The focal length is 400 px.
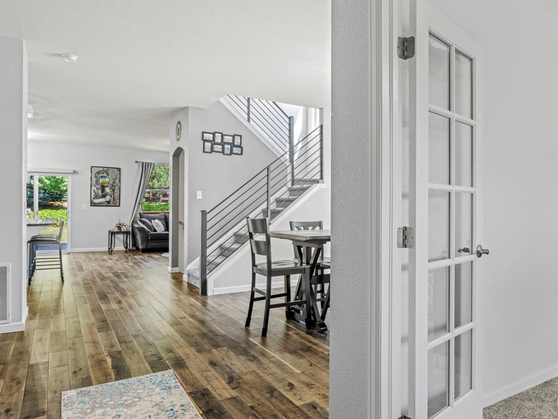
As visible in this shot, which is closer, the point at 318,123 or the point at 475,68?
the point at 475,68

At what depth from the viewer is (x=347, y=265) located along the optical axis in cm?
169

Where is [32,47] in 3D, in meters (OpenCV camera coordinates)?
(-2.29, -1.51, 3.86)

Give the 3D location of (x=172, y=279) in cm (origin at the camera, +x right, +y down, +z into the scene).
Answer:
(-159, 105, 613)

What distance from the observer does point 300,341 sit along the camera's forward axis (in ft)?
10.8

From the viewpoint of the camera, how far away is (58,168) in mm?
9639

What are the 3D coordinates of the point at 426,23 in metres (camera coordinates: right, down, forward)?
(0.60, -0.75, 1.60)

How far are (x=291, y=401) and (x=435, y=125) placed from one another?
64.7 inches

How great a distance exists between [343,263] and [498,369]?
1.26m

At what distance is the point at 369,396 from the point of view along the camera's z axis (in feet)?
5.08

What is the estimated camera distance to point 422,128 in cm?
157

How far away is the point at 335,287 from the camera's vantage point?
1767mm

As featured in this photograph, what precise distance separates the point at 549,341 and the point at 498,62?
68.5 inches

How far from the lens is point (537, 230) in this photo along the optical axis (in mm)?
2390

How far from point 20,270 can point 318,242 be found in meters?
2.69

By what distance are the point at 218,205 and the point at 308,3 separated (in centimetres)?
345

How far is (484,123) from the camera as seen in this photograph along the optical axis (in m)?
2.10

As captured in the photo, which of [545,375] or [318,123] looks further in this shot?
[318,123]

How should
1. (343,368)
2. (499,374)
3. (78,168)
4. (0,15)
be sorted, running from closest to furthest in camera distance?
(343,368) < (499,374) < (0,15) < (78,168)

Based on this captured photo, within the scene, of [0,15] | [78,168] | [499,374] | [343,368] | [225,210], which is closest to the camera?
[343,368]

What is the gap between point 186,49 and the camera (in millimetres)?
3895

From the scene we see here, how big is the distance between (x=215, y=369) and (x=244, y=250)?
266 cm

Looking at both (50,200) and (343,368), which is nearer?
(343,368)
